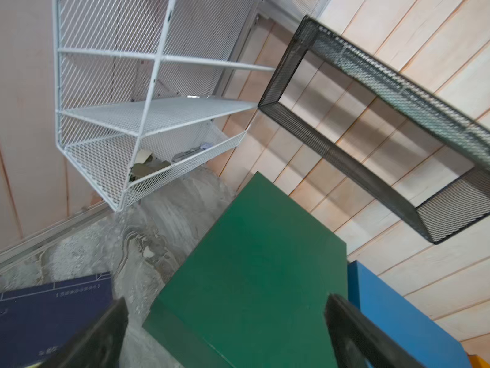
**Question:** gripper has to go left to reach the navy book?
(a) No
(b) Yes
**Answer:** b

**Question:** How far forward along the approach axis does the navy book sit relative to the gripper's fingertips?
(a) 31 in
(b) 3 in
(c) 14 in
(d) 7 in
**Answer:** b

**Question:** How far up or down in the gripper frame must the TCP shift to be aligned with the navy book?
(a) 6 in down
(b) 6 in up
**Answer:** a

